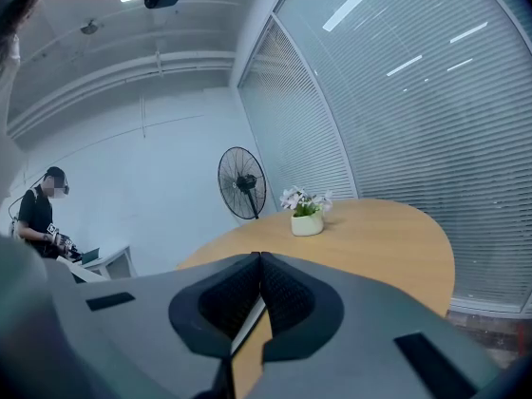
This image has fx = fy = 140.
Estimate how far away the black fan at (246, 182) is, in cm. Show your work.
True size ≈ 48.5 cm
Endpoints: (220, 186), (264, 180)
Apparent size = √((264 − 220)² + (186 − 180)²) = 44 px
Depth = focal length × true size ÷ apparent size = 140 × 48.5 ÷ 44 = 154.3 cm
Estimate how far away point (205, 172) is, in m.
1.729
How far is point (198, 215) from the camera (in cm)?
163.7
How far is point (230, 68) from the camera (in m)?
1.788
